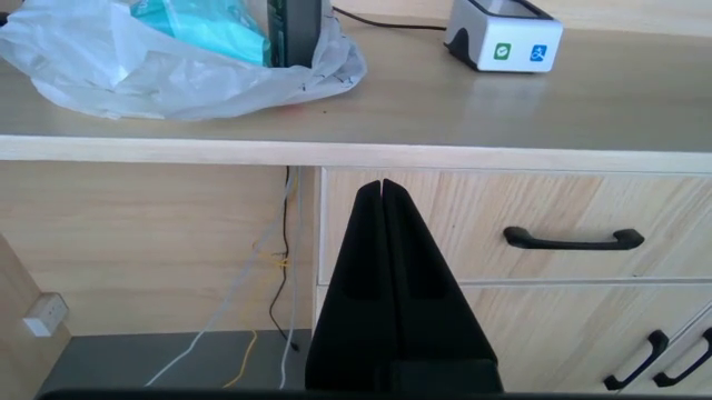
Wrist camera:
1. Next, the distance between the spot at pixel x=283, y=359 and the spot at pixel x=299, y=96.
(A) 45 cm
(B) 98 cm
B
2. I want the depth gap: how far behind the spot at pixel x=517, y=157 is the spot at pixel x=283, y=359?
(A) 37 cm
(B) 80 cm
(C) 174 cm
B
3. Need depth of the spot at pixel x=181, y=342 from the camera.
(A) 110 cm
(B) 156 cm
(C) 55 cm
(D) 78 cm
A
